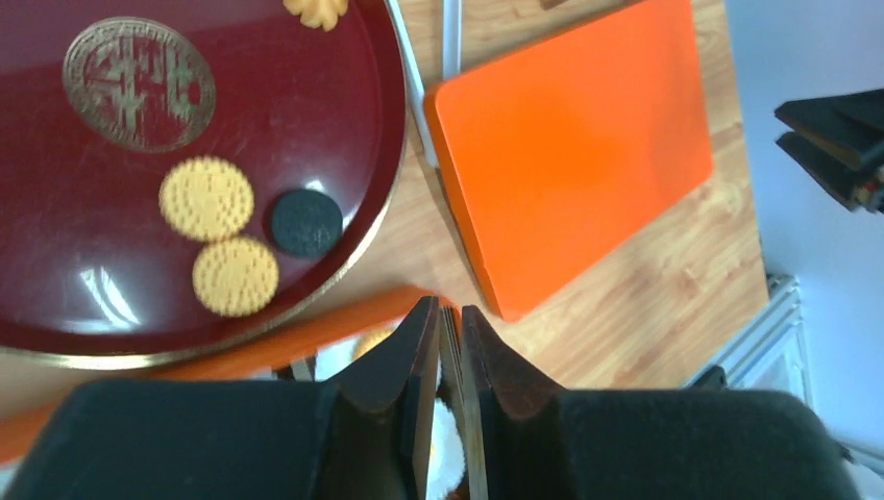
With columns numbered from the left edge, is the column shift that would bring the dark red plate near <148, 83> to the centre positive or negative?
positive

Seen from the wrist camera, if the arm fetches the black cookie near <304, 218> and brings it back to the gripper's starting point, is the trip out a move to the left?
yes

